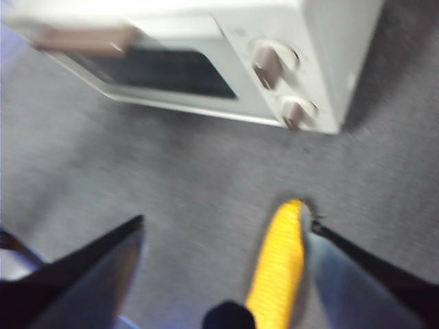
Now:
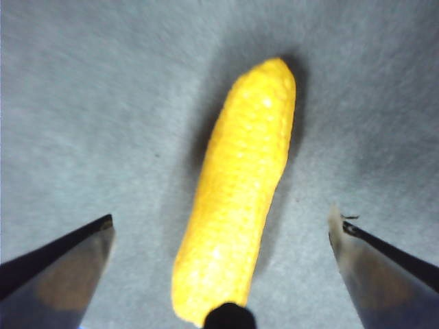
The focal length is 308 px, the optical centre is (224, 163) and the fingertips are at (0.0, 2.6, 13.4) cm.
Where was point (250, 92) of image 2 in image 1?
[284, 212]
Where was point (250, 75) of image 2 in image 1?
[284, 205]
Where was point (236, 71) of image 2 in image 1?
[281, 206]
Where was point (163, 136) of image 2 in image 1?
[246, 239]
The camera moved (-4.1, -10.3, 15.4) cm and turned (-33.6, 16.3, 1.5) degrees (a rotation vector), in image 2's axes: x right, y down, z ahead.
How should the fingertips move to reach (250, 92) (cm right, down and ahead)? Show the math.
Match in image 1: (284, 212)
Lens distortion: small
With the camera's turn undone = (284, 212) rotated by (33.6, -16.3, -1.5) degrees = (193, 21)
Disparity in y = 21 - 92 = -71 px
Pixels from centre = 21 - 163 = -142 px
Depth = (focal length · move down - pixels from centre · move ahead) / disparity = (308 · (-10.3) - (-142) · 15.4) / (-71) = (-3172.4 - (-2186.8)) / (-71) = -985.6 / (-71) = 13.9 cm
Right of the camera = (x - centre x) · depth / focal length = (250 - 224) · 13.9 / 308 = 1.2 cm
Down from the camera = (y - centre y) · depth / focal length = (92 - 163) · 13.9 / 308 = -3.2 cm
From the fingertips = (right, down, depth) - fingertips = (1.2, -3.2, 13.9) - (0.0, 2.6, 13.4) = (1.2, -5.8, 0.5) cm
If I closed now, would that point be between the fingertips? no
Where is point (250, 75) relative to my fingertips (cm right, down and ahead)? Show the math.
Match in image 1: (284, 205)
Lens distortion: small
With the camera's turn undone = (284, 205) rotated by (33.6, -16.3, -1.5) degrees = (193, 13)
Disparity in y = 13 - 75 = -62 px
Pixels from centre = 13 - 163 = -150 px
Depth = (focal length · move down - pixels from centre · move ahead) / disparity = (308 · (-10.3) - (-150) · 15.4) / (-62) = (-3172.4 - (-2310)) / (-62) = -862.4 / (-62) = 13.9 cm
Right of the camera = (x - centre x) · depth / focal length = (250 - 224) · 13.9 / 308 = 1.2 cm
Down from the camera = (y - centre y) · depth / focal length = (75 - 163) · 13.9 / 308 = -4.0 cm
From the fingertips = (right, down, depth) - fingertips = (1.2, -4.0, 13.9) - (0.0, 2.6, 13.4) = (1.2, -6.6, 0.5) cm
If I closed now, would that point be between the fingertips? no
